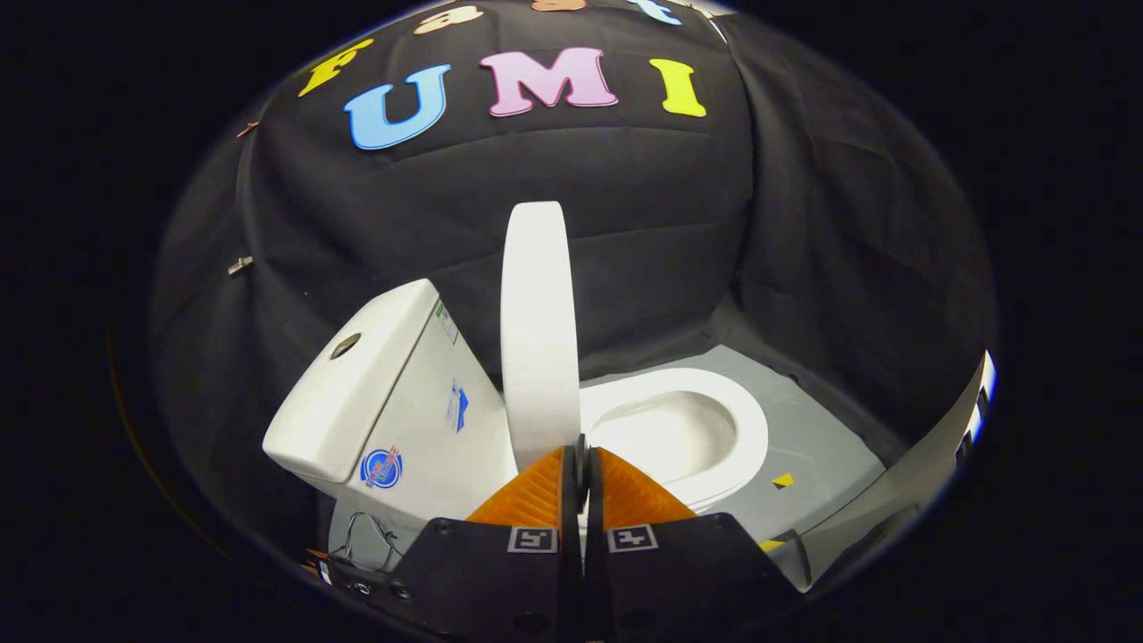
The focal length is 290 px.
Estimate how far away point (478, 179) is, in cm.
59.4
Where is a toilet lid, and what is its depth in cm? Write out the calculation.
Position in the image: (538, 309)
Edges: (501, 337), (575, 334)
Size in pixels = sqrt((575 - 501)^2 + (337 - 334)^2) = 74 px
True size: about 3.4 cm
Depth = focal length * true size / size in pixels = 290 * 3.4 / 74 = 13.3 cm
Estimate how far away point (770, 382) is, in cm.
96.9
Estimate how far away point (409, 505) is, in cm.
17.9
